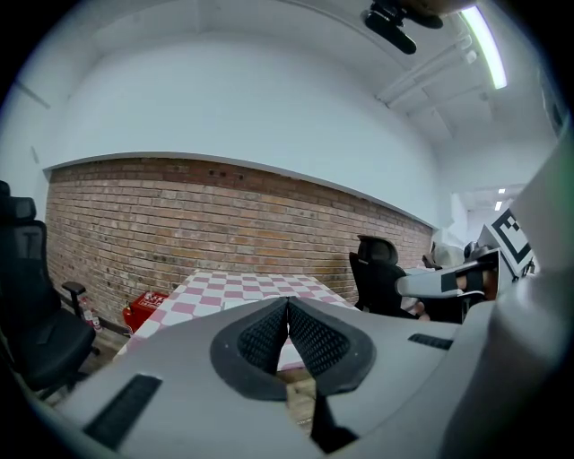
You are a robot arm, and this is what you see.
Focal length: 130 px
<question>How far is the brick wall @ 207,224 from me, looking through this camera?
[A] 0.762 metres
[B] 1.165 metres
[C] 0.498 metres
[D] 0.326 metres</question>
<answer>[A] 0.762 metres</answer>
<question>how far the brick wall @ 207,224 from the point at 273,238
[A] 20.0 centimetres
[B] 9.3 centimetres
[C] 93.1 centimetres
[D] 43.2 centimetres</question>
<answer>[D] 43.2 centimetres</answer>
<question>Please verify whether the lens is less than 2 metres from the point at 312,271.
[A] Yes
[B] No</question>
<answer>[A] Yes</answer>
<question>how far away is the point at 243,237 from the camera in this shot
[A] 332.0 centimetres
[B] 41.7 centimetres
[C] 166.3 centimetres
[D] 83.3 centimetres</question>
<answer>[D] 83.3 centimetres</answer>
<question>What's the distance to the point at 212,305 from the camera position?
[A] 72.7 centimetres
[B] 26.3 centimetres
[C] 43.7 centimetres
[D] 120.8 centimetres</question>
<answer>[C] 43.7 centimetres</answer>
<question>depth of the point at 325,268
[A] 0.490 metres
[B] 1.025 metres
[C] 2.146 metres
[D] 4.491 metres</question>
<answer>[B] 1.025 metres</answer>
